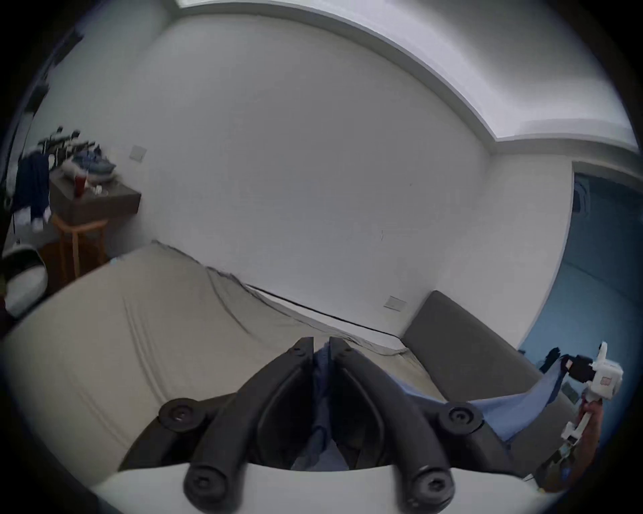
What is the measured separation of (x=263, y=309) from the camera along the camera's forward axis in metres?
0.996

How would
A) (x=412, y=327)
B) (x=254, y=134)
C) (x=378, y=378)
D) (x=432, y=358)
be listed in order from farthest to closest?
1. (x=412, y=327)
2. (x=432, y=358)
3. (x=254, y=134)
4. (x=378, y=378)

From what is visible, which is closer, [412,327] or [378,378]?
[378,378]

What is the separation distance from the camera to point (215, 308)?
2.591 feet

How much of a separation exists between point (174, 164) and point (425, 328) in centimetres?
206.4

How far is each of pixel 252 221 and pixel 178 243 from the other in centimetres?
54.3

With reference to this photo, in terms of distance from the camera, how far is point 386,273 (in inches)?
48.98

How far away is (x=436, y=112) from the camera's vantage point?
0.925 metres

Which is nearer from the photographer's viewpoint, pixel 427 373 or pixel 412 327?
pixel 427 373

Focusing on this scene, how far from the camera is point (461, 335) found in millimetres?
926

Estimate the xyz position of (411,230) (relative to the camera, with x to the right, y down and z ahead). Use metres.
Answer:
(0.594, -0.183, 1.168)

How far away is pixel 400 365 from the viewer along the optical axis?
1.022 metres

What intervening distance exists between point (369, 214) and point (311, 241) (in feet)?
1.258

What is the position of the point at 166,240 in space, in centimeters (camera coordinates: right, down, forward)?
(-102.5, -11.6, 98.6)

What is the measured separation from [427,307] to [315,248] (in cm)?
98.7

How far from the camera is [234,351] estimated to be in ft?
2.070

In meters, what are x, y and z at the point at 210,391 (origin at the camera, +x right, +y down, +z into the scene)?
(-0.342, 0.409, 0.422)

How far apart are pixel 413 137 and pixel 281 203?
37.46 inches

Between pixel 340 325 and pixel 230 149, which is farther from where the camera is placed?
pixel 340 325

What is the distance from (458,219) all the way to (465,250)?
269 mm

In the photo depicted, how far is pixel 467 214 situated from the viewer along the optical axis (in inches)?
45.79

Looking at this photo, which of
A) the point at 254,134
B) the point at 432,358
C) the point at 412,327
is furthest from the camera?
the point at 412,327

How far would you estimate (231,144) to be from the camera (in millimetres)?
885
